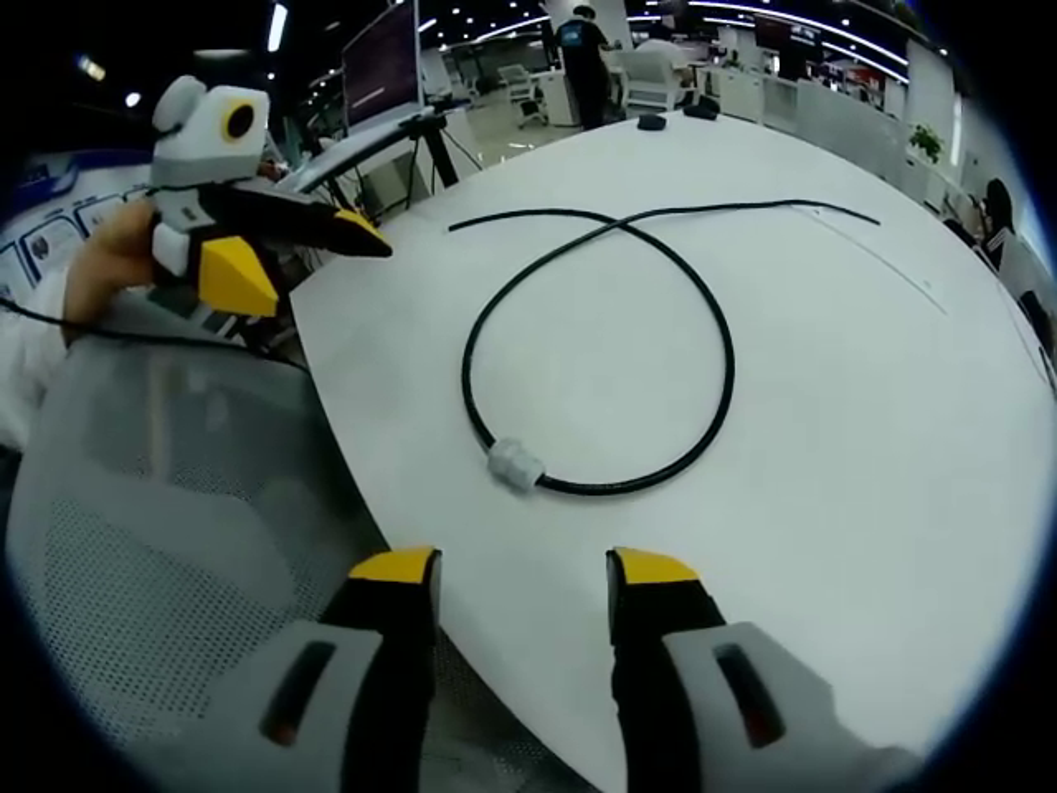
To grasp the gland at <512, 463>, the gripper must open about 0.9 in.
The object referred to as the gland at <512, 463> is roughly 1.3 in long.
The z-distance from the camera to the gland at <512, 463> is 7.4 in.
